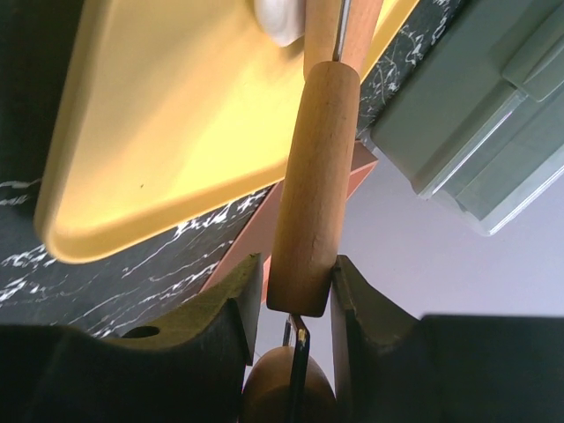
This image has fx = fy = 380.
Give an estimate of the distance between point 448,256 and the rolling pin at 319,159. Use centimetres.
64.2
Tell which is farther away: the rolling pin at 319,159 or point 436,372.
rolling pin at 319,159
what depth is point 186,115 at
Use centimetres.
16.8
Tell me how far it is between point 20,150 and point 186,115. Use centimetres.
6.4
